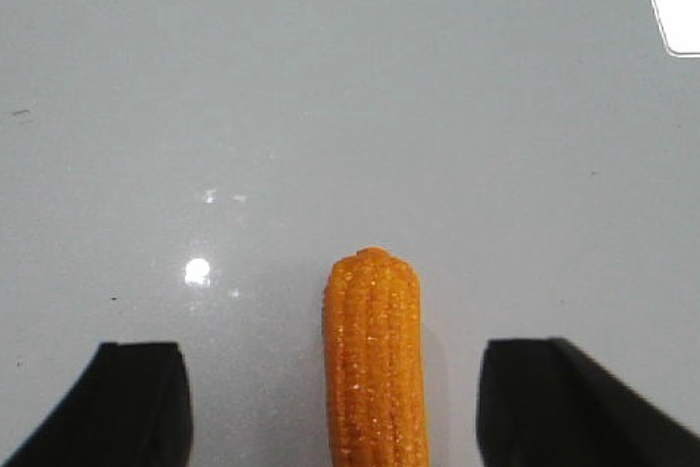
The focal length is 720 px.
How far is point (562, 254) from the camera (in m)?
0.380
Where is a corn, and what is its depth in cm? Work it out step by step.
Pixel: (376, 401)
Edges: (328, 411), (426, 405)
Span in the image = sqrt((426 - 328)**2 + (411 - 405)**2) = 98 px
Actual span ~ 4.1 cm
Distance = focal length * actual span / span in the image = 720 * 4.1 / 98 = 30.1 cm
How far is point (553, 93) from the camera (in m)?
0.445
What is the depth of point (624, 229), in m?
0.386
